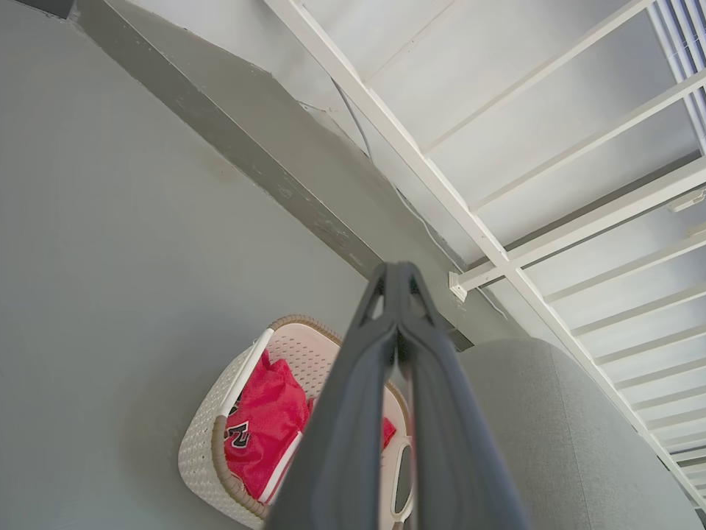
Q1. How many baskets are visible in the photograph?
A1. One basket

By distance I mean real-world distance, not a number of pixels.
Q2. how far apart the point at (638, 503) and the point at (342, 266)
Say it as you would aloud.
A2. sixty-six centimetres

Q3. Who's farther from the camera here, the point at (588, 256) or the point at (660, 474)?
A3. the point at (588, 256)

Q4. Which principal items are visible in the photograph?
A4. Gripper, basket, red fabric, grey upholstered item, white railings, cable

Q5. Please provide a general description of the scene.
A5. The view looks down past a dark gripper toward a smooth grey floor. A pale woven-style basket containing red fabric stands on the floor beside a grey upholstered item. White metal railings and a white wall are visible along the upper right.

Q6. Which sits closer to the camera, the point at (610, 417) or the point at (638, 503), in this frame?
A6. the point at (638, 503)

Q7. which one is more distant the laundry basket at (201, 450) or the point at (650, 416)
A7. the point at (650, 416)

